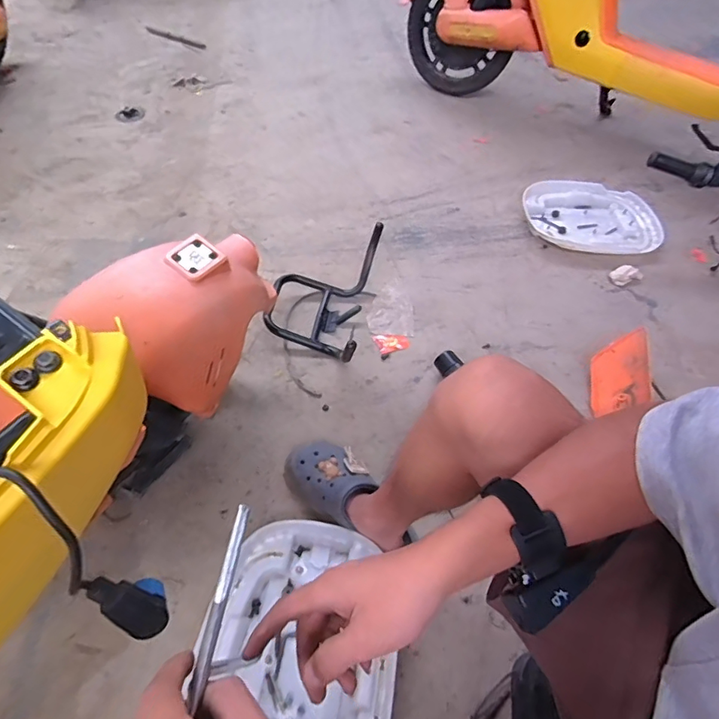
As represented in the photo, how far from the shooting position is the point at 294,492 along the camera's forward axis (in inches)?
31.73

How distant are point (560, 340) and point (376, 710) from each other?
2.601ft

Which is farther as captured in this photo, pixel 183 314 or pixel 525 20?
pixel 525 20

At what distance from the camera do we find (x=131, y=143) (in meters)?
1.401

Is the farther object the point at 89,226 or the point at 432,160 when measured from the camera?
the point at 432,160

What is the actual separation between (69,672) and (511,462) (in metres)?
0.677

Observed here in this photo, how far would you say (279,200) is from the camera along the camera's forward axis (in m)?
1.284

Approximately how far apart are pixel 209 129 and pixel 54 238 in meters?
0.604

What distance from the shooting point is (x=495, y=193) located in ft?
4.474

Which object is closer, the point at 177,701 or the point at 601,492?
the point at 177,701

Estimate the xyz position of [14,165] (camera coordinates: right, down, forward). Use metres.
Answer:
(-0.944, -0.531, 1.299)

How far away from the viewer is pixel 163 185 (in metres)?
1.302

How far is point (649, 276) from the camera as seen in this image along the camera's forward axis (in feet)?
3.864

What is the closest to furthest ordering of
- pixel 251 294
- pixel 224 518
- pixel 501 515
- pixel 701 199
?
pixel 501 515, pixel 251 294, pixel 224 518, pixel 701 199

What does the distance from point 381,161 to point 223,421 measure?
94.5 cm

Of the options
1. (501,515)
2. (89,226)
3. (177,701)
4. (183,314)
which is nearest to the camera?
(177,701)

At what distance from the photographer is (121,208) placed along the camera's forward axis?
1.218 meters

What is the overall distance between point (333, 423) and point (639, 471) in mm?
616

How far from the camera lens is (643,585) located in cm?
37.5

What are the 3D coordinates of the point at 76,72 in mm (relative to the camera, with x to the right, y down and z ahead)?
(-974, -991, 1634)

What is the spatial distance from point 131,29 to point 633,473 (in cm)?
230.4

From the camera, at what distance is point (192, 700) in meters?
0.261

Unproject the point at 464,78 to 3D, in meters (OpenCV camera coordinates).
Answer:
(0.371, -0.989, 1.666)
